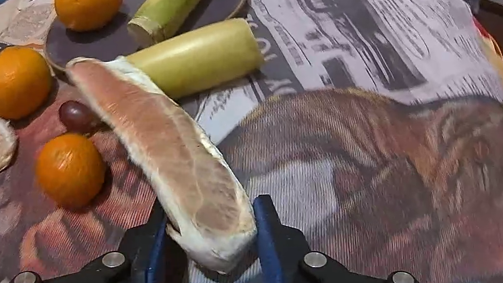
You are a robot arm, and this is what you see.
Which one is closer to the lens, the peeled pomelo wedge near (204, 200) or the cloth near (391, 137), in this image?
the peeled pomelo wedge

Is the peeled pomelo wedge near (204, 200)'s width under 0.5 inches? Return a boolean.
false

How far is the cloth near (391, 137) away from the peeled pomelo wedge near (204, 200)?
4.7 inches

